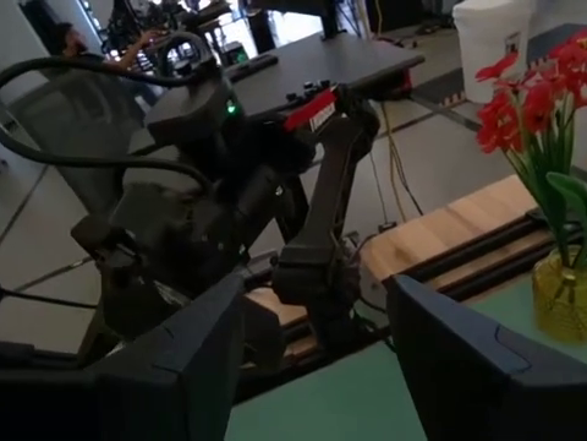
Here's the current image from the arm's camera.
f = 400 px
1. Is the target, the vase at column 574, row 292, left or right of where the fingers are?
Hmm, right.
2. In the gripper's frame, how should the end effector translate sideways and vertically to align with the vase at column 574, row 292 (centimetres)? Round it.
It's 29 centimetres to the right and 15 centimetres down in the gripper's frame.
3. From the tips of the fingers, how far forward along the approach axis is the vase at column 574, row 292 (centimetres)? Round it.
Still 26 centimetres.
